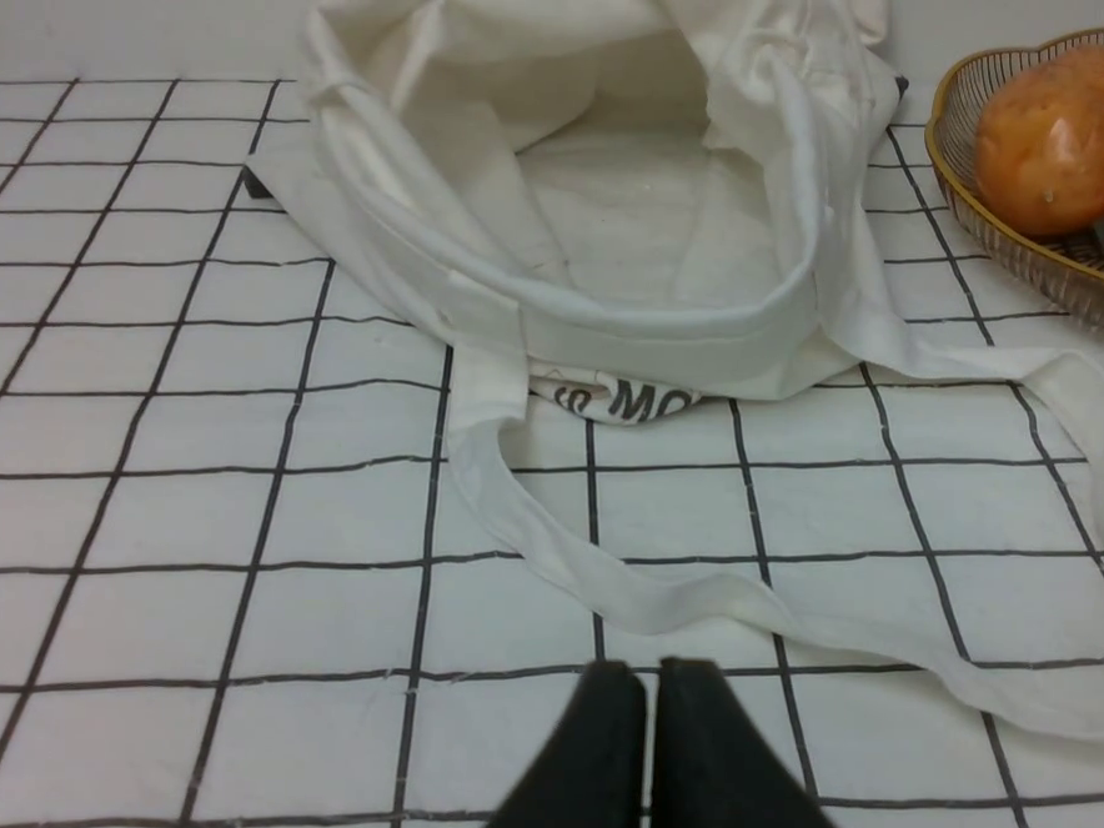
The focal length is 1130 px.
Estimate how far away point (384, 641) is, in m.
0.295
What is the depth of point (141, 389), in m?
0.372
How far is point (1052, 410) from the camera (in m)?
0.369
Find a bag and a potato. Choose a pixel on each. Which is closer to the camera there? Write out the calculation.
Bag: pixel (571, 176), depth ≈ 47.5 cm
Potato: pixel (1065, 120), depth ≈ 41.6 cm
Compare the depths: 41.6 < 47.5
Answer: potato
